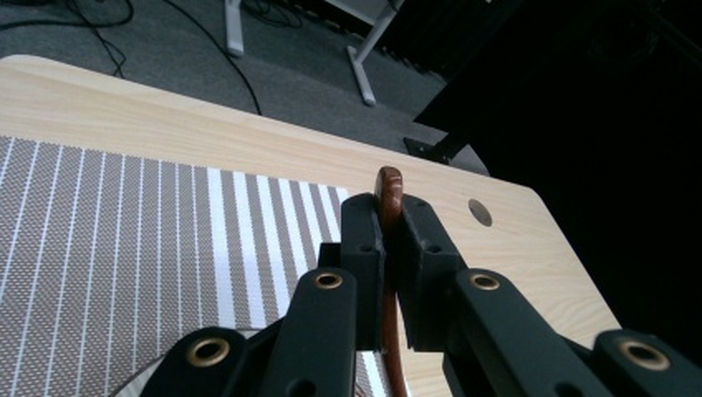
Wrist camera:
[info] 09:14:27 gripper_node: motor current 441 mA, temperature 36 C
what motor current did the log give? the log gave a motor current of 441 mA.
Find the depth of the spot at <320, 40>. 83.5 inches.
depth of the spot at <24, 348> 7.4 inches.
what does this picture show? a black two-fingered gripper is holding a thin brown wooden-looking object above a light wood table with a striped mat on it.
From this vantage point, how far off is the spoon handle at <389, 194>? 3.8 inches.
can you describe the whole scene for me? a black gripper with brass-coloured rings at its joints reaches over a pale wood tabletop, pinching a slim, reddish-brown object. a grey and white striped mat covers the left part of the table. beyond it there's a grey carpet with black cables and some pale metal furniture legs, and the right side is mostly dark.
Need depth of the spot at <242, 114> from the camera. 15.1 inches.
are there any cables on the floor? yes, there are some black cables on the carpet.
